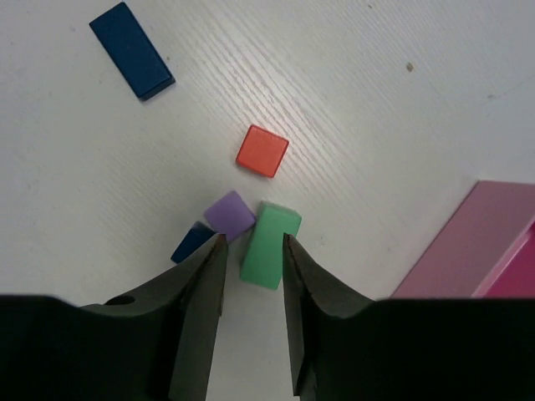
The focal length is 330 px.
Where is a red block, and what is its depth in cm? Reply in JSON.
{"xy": [262, 150], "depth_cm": 22.9}
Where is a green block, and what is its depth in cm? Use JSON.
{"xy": [262, 262], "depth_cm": 24.0}
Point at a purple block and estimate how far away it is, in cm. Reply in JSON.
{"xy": [229, 216], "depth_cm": 24.8}
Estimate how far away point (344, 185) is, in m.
0.266
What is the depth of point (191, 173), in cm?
25.7
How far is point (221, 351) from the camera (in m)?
0.279
